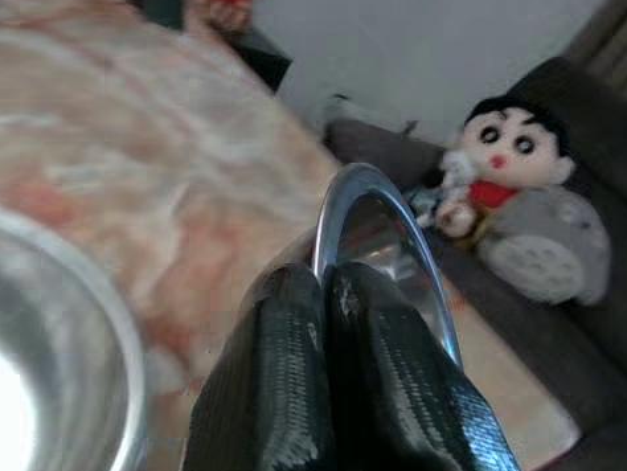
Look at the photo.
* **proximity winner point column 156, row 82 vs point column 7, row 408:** point column 7, row 408
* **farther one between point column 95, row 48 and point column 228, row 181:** point column 95, row 48
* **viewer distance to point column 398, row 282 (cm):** 18.8
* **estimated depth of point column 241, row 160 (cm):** 50.8
